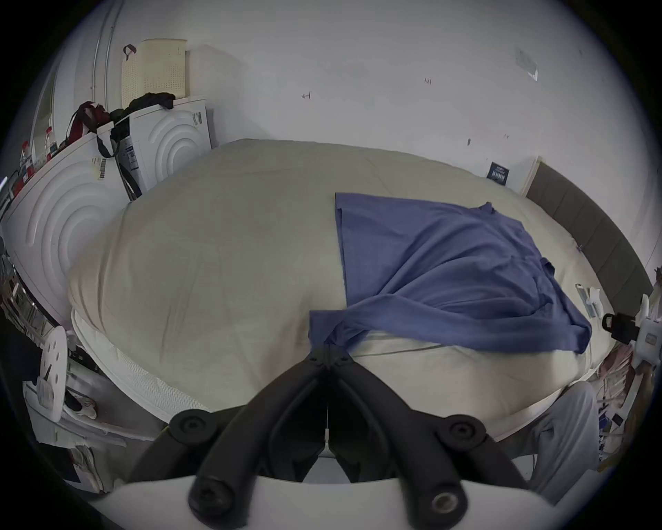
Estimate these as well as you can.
What distance separates the surface at (322, 357) from the surface at (205, 261)? Round it.

27 cm

What distance separates the surface at (477, 188) from the surface at (329, 96)? Round it.

88 cm

What distance separates the surface at (207, 295) from the surface at (279, 128)? Round it.

112 cm

Guess how far the surface at (279, 128) is from the lens. Round it.

94 cm

Depth of the surface at (477, 188) from the viewer? Round it.

65 cm

What's farther from the viewpoint: the surface at (322, 357) or the surface at (207, 295)?

The surface at (207, 295)

Please tell me the depth of the surface at (398, 289) as seen from the camera. Round it.

25 cm

